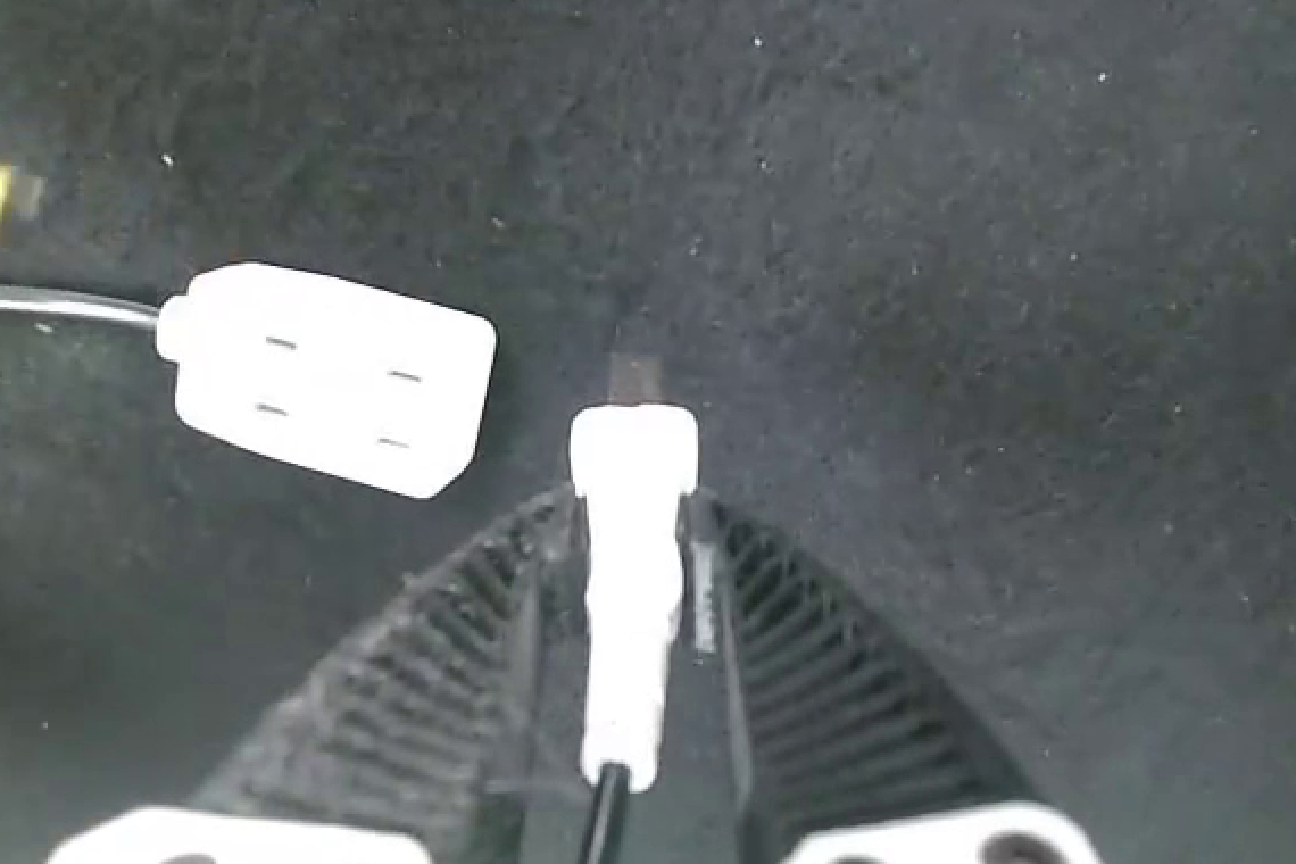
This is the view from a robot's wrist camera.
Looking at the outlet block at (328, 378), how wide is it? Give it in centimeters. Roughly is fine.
3 centimeters
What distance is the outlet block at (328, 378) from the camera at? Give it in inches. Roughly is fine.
7 inches
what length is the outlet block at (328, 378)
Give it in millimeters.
61 millimeters
